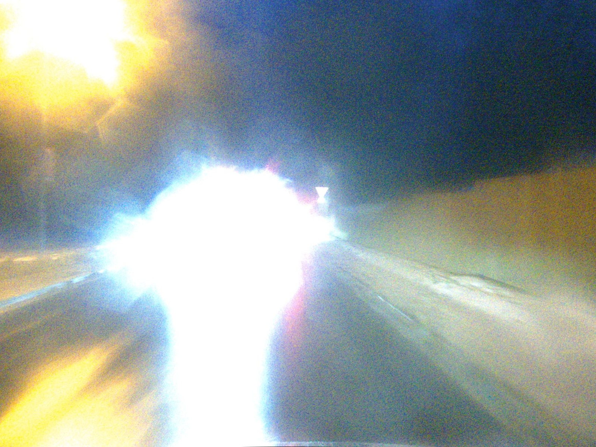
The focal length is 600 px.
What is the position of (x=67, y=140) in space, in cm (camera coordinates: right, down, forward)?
(-1991, -680, 5167)

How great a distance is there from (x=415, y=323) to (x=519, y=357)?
2.31 m

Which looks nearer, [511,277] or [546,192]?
[546,192]

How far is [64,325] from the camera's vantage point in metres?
8.43

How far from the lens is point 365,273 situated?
621 inches

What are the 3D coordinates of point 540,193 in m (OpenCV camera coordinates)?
(4.25, -0.51, 10.59)

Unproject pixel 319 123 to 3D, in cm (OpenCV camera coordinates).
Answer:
(156, -708, 4453)

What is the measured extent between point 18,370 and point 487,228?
10.1 metres

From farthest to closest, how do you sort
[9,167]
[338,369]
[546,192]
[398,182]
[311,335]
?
[9,167] → [398,182] → [546,192] → [311,335] → [338,369]

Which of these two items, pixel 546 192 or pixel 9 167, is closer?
pixel 546 192

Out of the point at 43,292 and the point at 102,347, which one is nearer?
the point at 102,347

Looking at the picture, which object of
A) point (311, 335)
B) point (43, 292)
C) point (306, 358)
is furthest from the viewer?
point (43, 292)

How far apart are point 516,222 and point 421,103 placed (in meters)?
33.7

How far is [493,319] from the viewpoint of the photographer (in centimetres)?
880

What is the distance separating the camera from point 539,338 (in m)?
7.45

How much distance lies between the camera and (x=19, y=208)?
177 ft

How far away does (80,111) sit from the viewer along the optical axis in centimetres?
5295

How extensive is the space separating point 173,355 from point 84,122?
51009mm

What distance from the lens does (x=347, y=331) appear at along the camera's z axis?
27.0 ft

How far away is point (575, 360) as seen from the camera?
6.37m

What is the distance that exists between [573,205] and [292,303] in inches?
192

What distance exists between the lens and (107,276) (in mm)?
15339

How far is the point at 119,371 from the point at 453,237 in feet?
37.5
